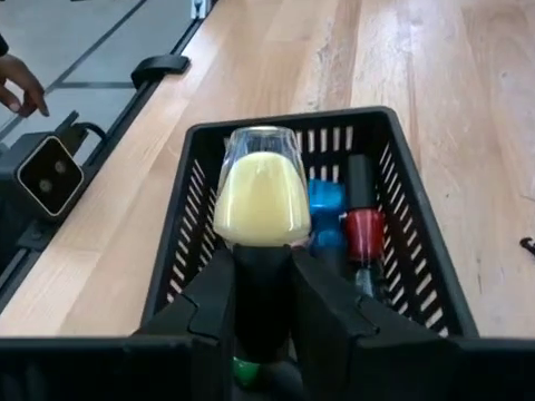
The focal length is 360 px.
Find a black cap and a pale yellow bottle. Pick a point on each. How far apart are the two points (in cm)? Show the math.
Black cap: pixel (360, 165), depth ~ 19.1 cm
Pale yellow bottle: pixel (261, 217), depth ~ 9.3 cm
Offset in the image plane ~ 6.7 cm
Depth offset = 19.1 - 9.3 = 9.8 cm
Straight-line distance = sqrt(offset in the image plane**2 + depth offset**2) = sqrt(6.7**2 + 9.8**2) = 11.9 cm
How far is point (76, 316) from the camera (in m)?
0.20
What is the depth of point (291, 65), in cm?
34.3
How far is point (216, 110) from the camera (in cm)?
31.4
